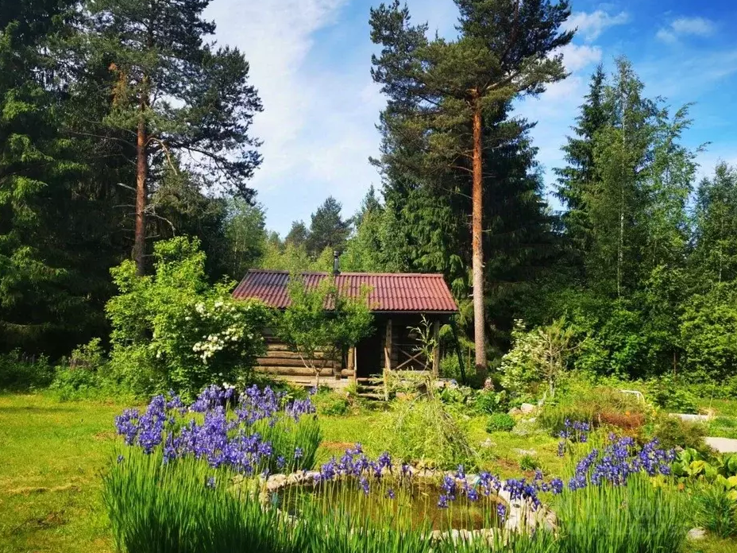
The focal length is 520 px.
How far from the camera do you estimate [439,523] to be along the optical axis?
4643mm

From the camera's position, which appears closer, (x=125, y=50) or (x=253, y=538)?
(x=253, y=538)

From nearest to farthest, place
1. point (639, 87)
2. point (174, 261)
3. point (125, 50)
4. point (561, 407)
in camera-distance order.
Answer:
1. point (561, 407)
2. point (174, 261)
3. point (125, 50)
4. point (639, 87)

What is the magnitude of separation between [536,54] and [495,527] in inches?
727

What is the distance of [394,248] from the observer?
28020 mm

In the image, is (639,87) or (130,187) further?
(639,87)

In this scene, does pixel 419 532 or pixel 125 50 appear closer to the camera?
pixel 419 532

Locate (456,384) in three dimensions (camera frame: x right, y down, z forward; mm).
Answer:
(2478, 3045, 14659)

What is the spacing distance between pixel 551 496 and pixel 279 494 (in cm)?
323

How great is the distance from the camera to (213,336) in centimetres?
1190

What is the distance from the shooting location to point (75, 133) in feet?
63.9

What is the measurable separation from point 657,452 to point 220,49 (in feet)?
66.0

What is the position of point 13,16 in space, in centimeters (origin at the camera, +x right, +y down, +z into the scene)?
(-1304, -953, 1903)

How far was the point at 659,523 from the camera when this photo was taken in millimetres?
3719

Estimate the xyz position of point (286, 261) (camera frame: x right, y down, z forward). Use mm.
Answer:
(-8111, -1518, 51105)

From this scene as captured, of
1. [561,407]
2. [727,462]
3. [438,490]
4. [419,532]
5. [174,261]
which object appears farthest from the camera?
[174,261]

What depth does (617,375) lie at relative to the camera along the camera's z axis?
1838 centimetres

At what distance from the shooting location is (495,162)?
2387 centimetres

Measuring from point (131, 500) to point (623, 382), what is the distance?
13.5 metres

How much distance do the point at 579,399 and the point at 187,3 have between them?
62.7 ft

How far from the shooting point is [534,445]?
384 inches

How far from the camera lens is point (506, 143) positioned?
72.5 feet

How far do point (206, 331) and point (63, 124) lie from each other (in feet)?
39.1
